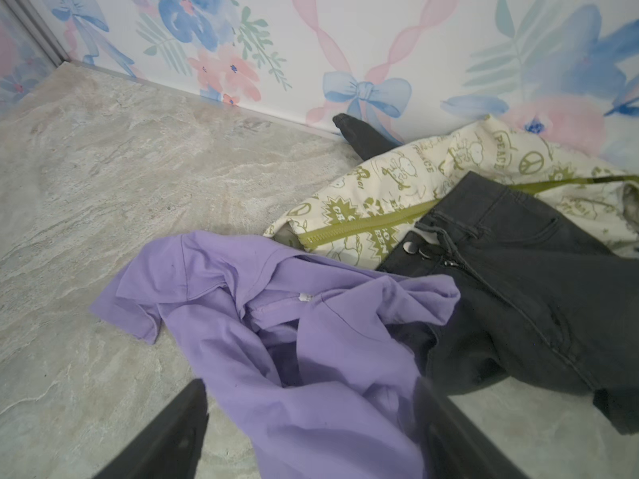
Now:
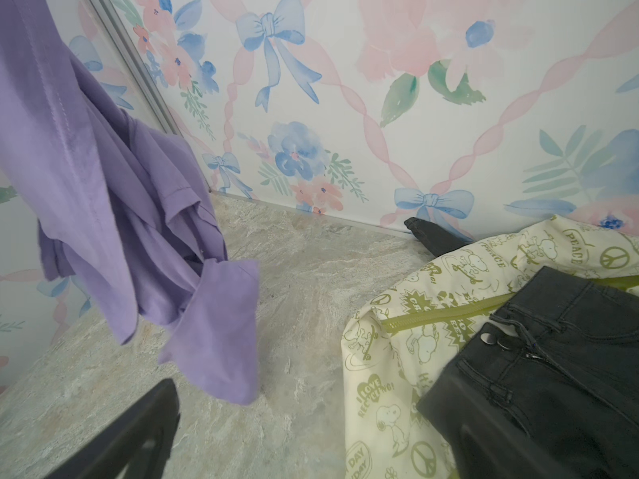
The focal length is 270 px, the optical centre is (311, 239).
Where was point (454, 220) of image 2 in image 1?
[386, 120]
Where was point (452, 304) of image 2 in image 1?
[378, 212]
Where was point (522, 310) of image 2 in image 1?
[445, 216]
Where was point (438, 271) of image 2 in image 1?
[366, 175]
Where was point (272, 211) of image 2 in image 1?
[165, 96]
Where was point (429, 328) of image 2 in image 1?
[352, 239]
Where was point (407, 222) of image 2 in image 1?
[336, 119]
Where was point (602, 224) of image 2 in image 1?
[526, 128]
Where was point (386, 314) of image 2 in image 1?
[304, 227]
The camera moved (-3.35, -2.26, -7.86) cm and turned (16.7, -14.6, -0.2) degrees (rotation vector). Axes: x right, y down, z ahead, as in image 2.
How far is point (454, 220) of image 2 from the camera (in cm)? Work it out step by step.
In image 1: (386, 120)
Lens distortion: small, but non-square pixels can throw off triangulation
Depth by eye ≈ 53.0 cm
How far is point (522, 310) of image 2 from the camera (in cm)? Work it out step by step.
In image 1: (445, 216)
Lens distortion: small
Without the rotation = (445, 216) rotated by (-16.7, 14.6, 0.2) degrees = (550, 300)
Disparity in x = 550 - 522 = 28 px
Pixels from centre = 550 - 311 = 239 px
Depth = (focal length * move right - pixels from centre * move ahead) / disparity = (270 * (-3.35) - 239 * (-7.86)) / 28 = (-904.5 - (-1878.54)) / 28 = 974.04 / 28 = 34.8 cm
